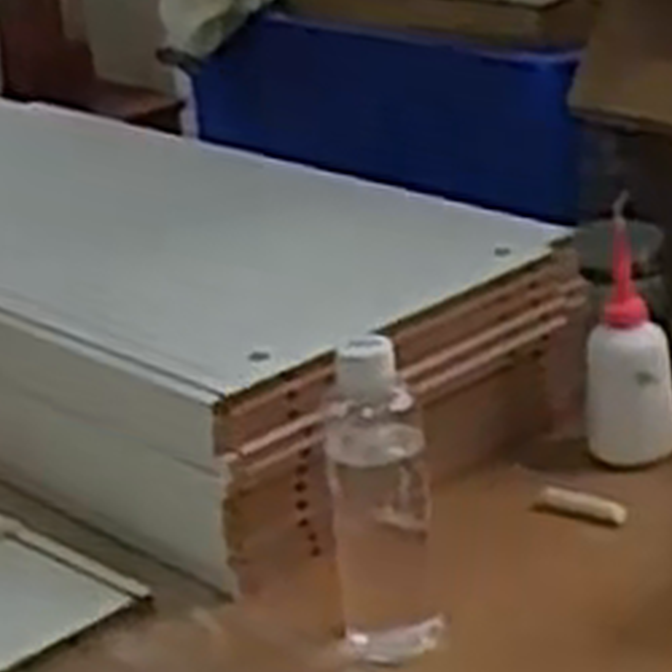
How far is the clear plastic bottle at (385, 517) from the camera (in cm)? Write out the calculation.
Edges: (365, 336), (396, 662)
Actual size ~ 19.1 cm
Size in the image = sqrt((396 - 365)**2 + (662 - 336)**2) = 327 px
Focal length ~ 1870 px
Depth = focal length * actual size / size in the image = 1870 * 19.1 / 327 = 109.2 cm
